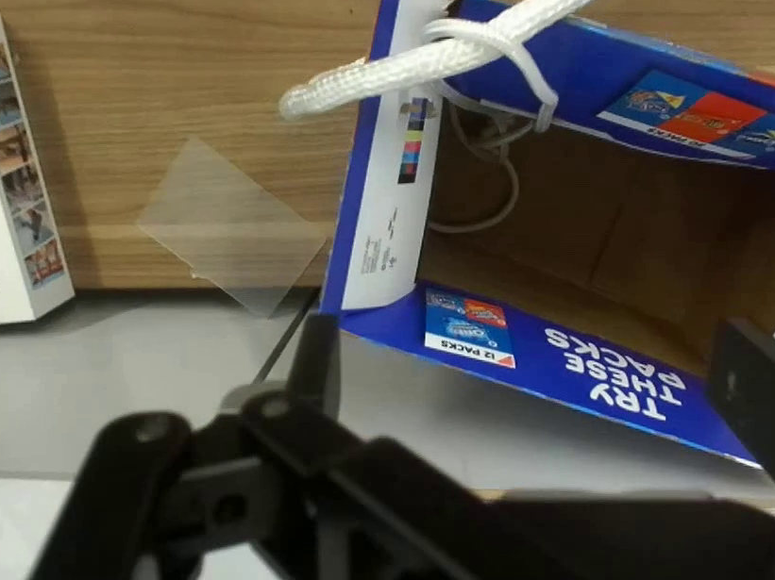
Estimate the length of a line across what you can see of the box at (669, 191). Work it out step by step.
Actual size ≈ 16.5 cm
Edge pixels: (601, 415), (711, 58)
Size in the image = √((711 - 601)² + (415 - 58)²) = 374 px
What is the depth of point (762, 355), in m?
0.138
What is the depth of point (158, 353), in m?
0.511
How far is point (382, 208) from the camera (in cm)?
32.4
